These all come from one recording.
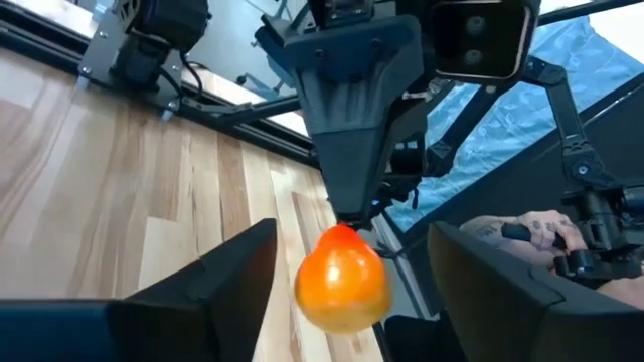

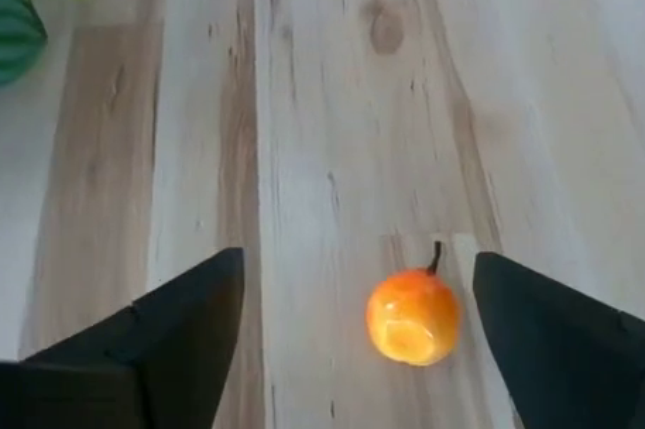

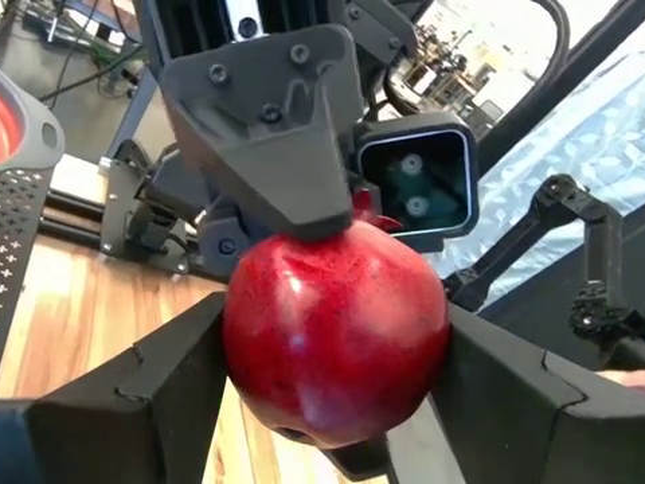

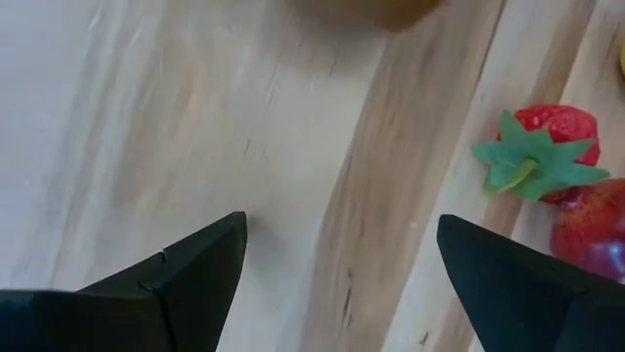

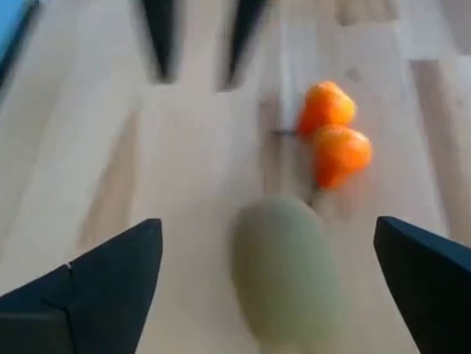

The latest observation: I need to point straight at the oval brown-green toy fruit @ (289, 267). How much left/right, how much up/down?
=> Needs 1.5 cm right and 6.3 cm down to point at the oval brown-green toy fruit @ (289, 267).
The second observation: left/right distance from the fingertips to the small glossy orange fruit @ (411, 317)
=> Roughly 1.9 cm right.
